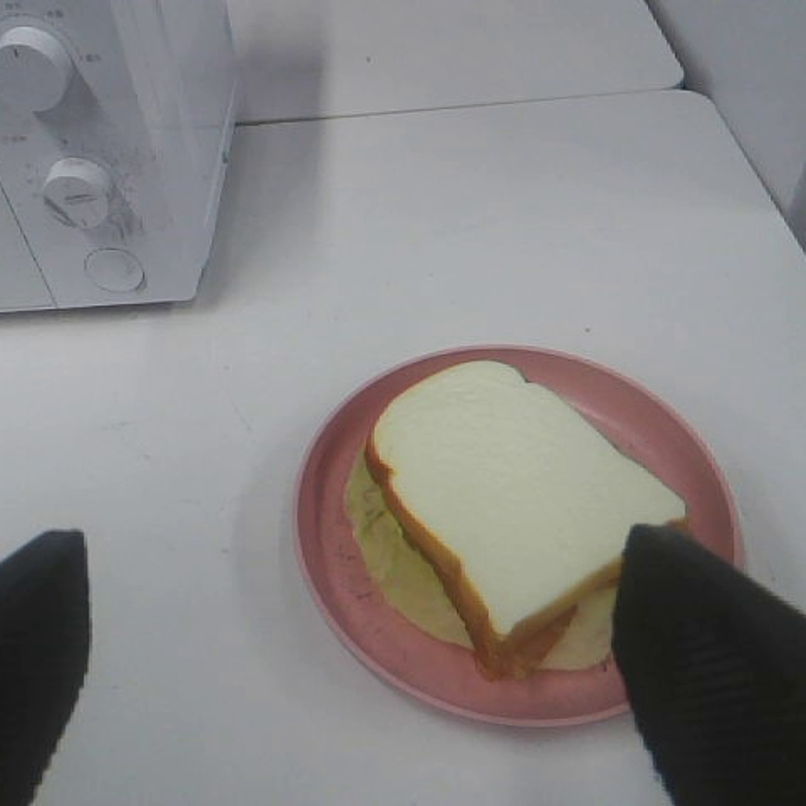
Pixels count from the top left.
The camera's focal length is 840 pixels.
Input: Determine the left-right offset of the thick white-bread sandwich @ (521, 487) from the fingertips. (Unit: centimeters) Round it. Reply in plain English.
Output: The horizontal offset in the image from the tool tip to the thick white-bread sandwich @ (521, 487) is 8 cm right.
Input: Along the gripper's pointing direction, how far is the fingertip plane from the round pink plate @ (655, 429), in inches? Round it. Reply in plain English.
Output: Along the tool axis, the round pink plate @ (655, 429) sits beyond the tool tip by 12 in.
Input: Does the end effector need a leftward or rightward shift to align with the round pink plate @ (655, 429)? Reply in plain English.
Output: To center on the round pink plate @ (655, 429), the arm must translate right.
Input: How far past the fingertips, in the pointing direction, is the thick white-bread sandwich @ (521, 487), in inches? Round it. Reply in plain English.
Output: In the gripper's forward direction, the gap from the tips to the thick white-bread sandwich @ (521, 487) measures 9 in.
